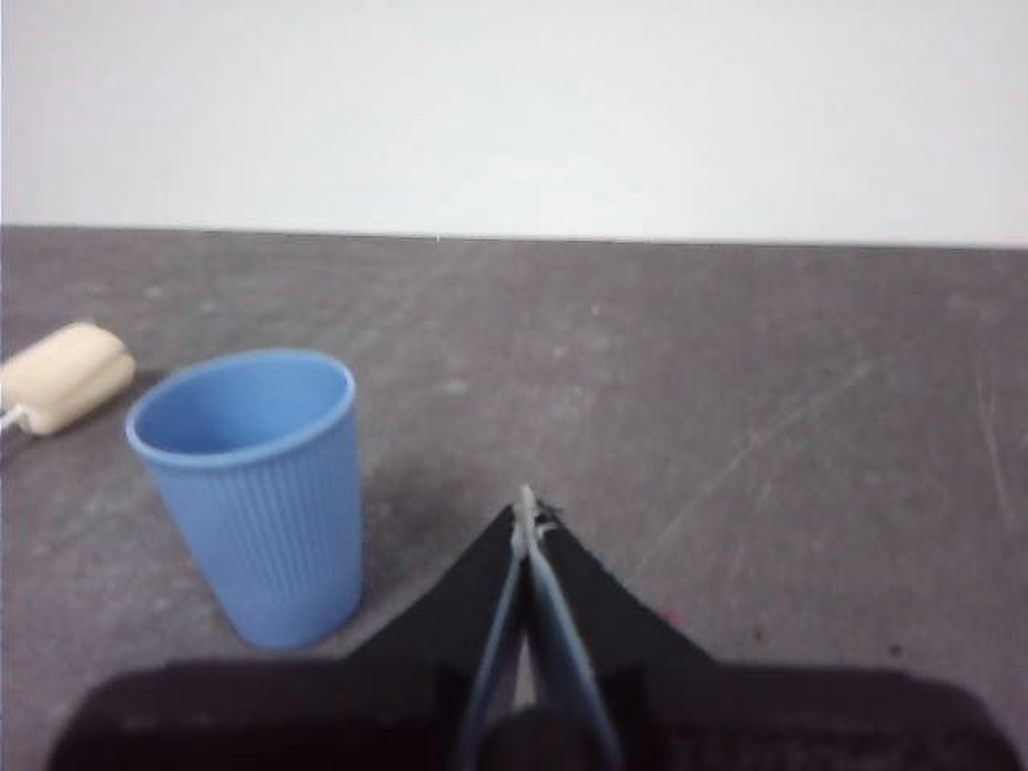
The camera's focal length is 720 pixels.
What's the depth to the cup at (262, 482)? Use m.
0.255 m
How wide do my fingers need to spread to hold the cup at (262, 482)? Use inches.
2.8 in
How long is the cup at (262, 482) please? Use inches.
4.8 in
